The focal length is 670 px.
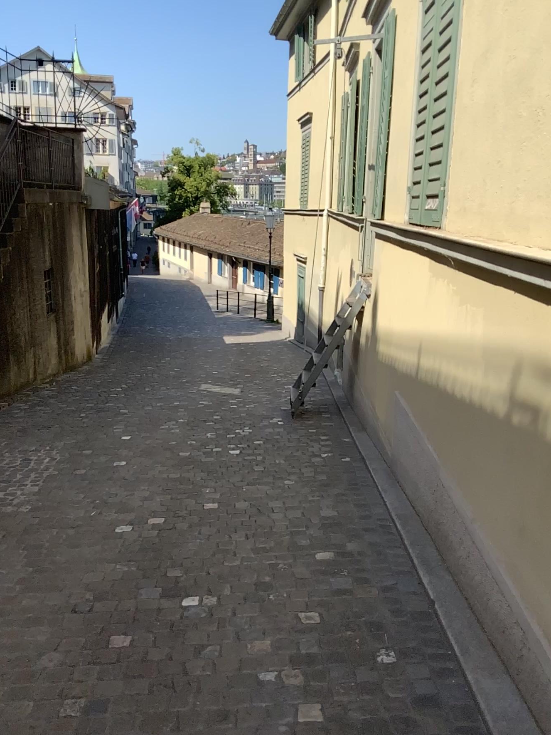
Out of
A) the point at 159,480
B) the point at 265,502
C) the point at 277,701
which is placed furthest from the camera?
the point at 159,480

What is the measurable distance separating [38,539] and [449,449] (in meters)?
2.29

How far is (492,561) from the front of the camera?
2.47m

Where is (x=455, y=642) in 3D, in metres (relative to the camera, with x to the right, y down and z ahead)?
(0.69, 1.05, 2.54)

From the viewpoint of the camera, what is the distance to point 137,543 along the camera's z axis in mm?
3633

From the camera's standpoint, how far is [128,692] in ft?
7.66

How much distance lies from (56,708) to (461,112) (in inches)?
120

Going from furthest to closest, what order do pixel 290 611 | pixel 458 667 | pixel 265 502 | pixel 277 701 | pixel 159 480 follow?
pixel 159 480
pixel 265 502
pixel 290 611
pixel 458 667
pixel 277 701

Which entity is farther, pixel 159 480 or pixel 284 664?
pixel 159 480

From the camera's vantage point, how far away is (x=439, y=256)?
349cm

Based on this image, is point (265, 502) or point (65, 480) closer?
point (265, 502)

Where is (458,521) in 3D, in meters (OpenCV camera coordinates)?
(0.81, 0.68, 2.96)

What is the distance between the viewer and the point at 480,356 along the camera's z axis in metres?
2.79

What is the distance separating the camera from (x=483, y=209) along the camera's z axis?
9.07 feet

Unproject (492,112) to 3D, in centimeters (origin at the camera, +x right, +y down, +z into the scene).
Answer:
(88, -103, 269)

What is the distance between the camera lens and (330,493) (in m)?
4.46

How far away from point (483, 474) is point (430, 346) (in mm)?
1132

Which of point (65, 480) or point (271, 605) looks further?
point (65, 480)

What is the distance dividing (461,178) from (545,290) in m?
1.21

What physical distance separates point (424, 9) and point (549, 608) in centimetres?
330

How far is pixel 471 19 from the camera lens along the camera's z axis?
304 centimetres

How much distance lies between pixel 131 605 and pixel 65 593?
361 millimetres

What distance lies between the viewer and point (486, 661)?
7.83 feet
